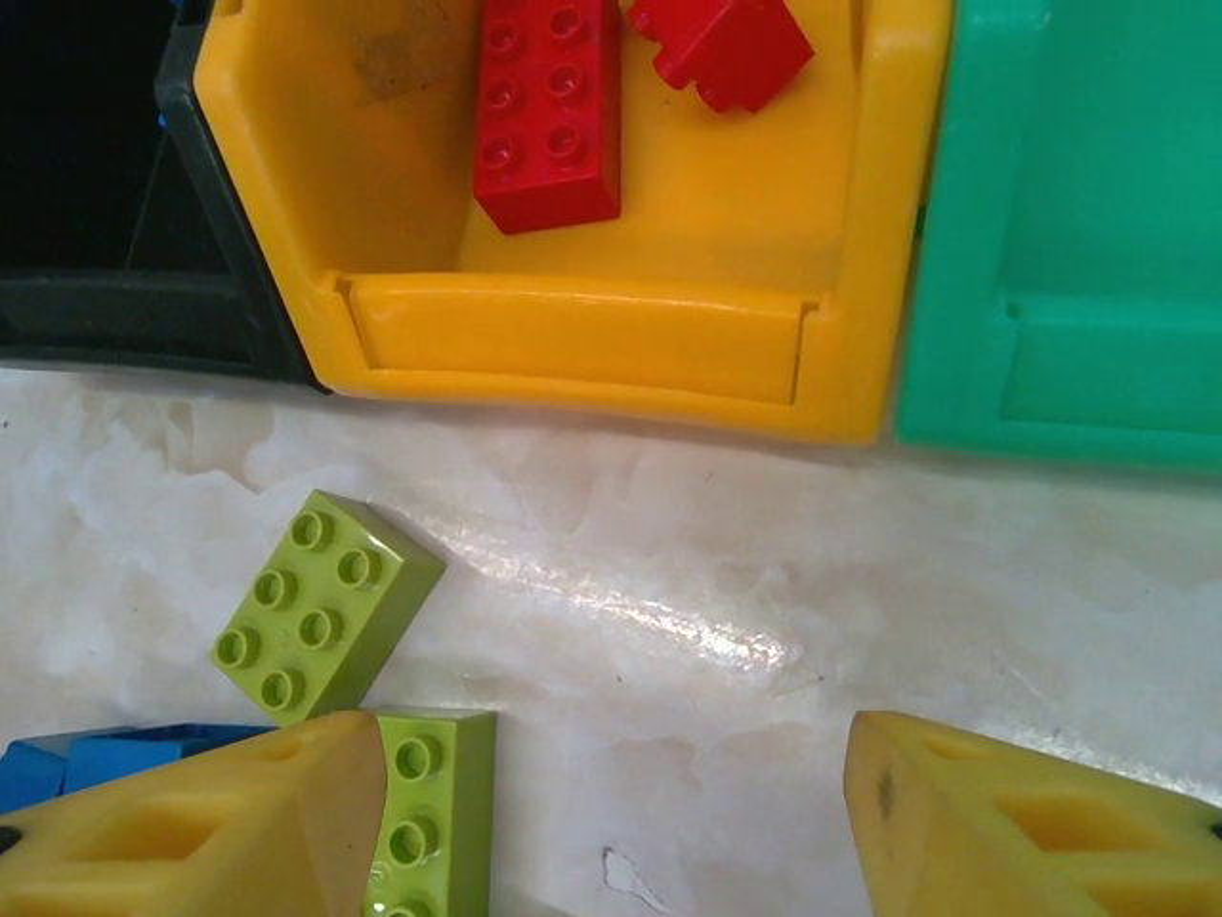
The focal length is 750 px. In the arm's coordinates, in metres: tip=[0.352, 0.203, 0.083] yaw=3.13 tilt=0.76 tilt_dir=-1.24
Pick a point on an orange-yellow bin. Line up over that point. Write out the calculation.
Orange-yellow bin: at (739, 297)
Where the gripper would land: (717, 715)
Offset right in the image ≈ 0.015 m
Offset up in the image ≈ 0.071 m
Image right, in the arm's axes = (cos(yaw), sin(yaw)) = (cos(3.13), sin(3.13)) = (-1.000, 0.012)
Image up, in the arm's axes = (-sin(yaw), cos(yaw)) = (-0.012, -1.000)
Move = offset right × image right + offset up × image up = 0.015 × (-1.000, 0.012) + 0.071 × (-0.012, -1.000) = (-0.016, -0.071) m
New position = tip + move = (0.352, 0.203) + (-0.016, -0.071) = (0.336, 0.132) m
Length of the move = √((-0.016)² + (-0.071)²) = 0.073 m
Lined up already (within 0.02 m)? 0.073 ≥ 0.02, so no
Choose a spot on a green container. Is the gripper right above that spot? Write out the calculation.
Green container: at (1066, 335)
Where the gripper would land: (717, 715)
Offset right in the image ≈ 0.063 m
Offset up in the image ≈ 0.058 m
Image right, in the arm's axes = (cos(yaw), sin(yaw)) = (cos(3.13), sin(3.13)) = (-1.000, 0.012)
Image up, in the arm's axes = (-sin(yaw), cos(yaw)) = (-0.012, -1.000)
Move = offset right × image right + offset up × image up = 0.063 × (-1.000, 0.012) + 0.058 × (-0.012, -1.000) = (-0.064, -0.057) m
New position = tip + move = (0.352, 0.203) + (-0.064, -0.057) = (0.288, 0.146) m
Length of the move = √((-0.064)² + (-0.057)²) = 0.086 m
Lined up (within 0.02 m)? 0.086 ≥ 0.02, so no
